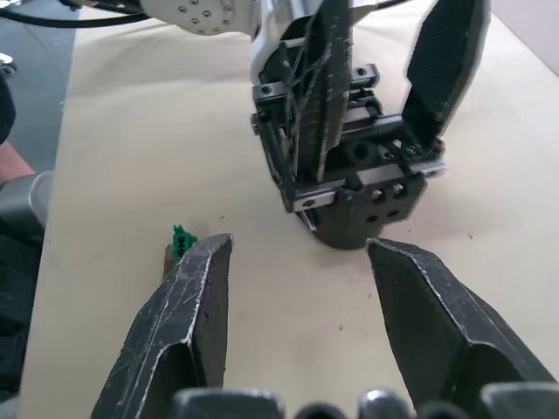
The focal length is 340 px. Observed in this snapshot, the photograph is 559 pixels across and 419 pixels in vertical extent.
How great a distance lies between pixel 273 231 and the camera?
0.195 metres

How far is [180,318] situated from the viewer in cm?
6.1

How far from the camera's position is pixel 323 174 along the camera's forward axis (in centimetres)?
15.0

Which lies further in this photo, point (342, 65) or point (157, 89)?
point (157, 89)

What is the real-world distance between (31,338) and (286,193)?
0.475ft

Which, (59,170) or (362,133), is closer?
(362,133)

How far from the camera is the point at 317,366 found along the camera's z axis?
15.8cm

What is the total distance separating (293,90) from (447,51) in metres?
0.056

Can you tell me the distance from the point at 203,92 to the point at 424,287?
0.774 feet

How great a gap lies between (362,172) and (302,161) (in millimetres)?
28

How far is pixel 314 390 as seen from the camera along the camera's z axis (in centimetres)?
15.2

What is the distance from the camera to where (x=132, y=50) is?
0.292 meters

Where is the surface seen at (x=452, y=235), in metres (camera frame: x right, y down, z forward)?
(0.097, 0.016, 0.193)

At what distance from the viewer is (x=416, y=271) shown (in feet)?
0.242

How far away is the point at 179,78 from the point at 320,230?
0.178 m

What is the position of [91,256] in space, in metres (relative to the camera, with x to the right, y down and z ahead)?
(-0.106, 0.027, 0.189)

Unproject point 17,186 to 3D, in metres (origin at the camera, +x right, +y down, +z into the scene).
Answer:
(-0.287, -0.023, 0.366)

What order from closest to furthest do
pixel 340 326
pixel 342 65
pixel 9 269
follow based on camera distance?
pixel 342 65, pixel 340 326, pixel 9 269

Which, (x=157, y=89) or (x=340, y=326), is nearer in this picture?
(x=340, y=326)

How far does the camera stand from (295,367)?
0.158 meters

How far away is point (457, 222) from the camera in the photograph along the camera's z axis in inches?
7.77

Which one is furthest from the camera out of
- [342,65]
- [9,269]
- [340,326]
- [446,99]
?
[9,269]

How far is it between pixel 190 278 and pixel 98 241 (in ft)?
0.494
